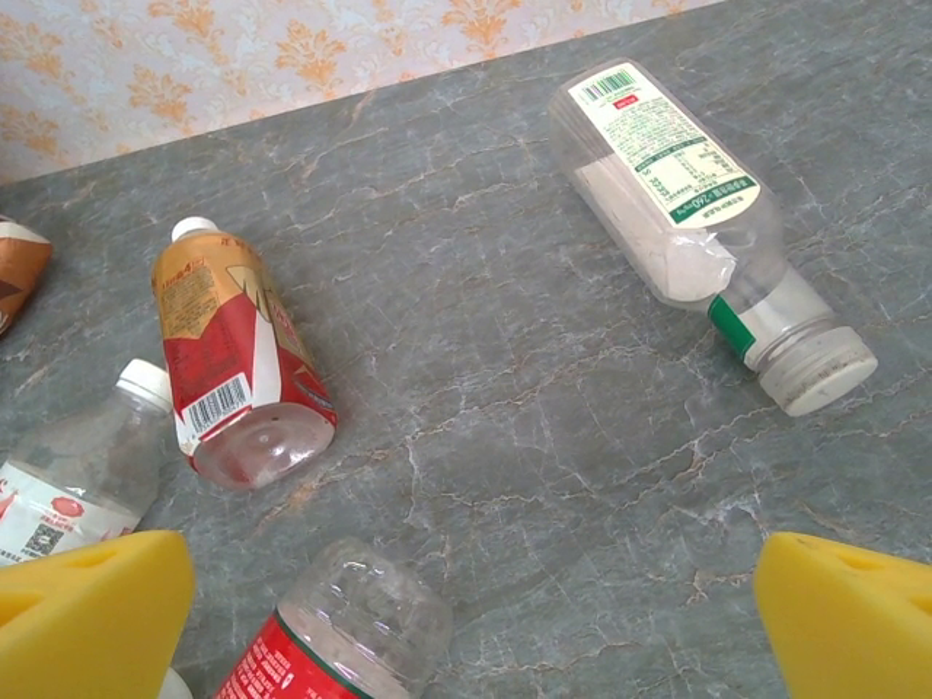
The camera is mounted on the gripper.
### Which word wrongly describes where the tan-and-red bottle at (254,408) is relative to the white-labelled bottle at (693,219), left or right?
Right.

### To crop the white-labelled bottle at (693,219) out of the photo while keeping the tan-and-red bottle at (254,408), which edge should you trim from: bottom or top?
Top.

### If this image had been mistakenly mirrored left-to-right, on which side of the white-labelled bottle at (693,219) would the tan-and-red bottle at (254,408) appear, right or left?
Right.

